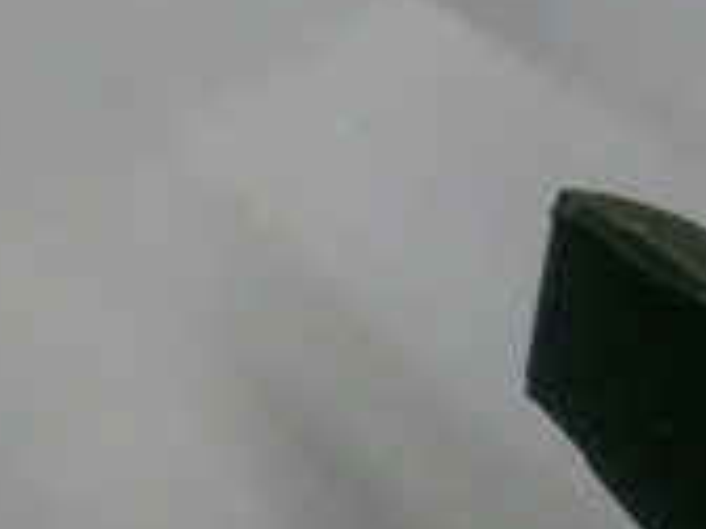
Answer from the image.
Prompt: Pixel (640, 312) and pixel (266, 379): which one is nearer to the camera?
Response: pixel (640, 312)

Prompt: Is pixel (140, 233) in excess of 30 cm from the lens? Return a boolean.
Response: False

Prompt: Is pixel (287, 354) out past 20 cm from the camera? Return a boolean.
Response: False

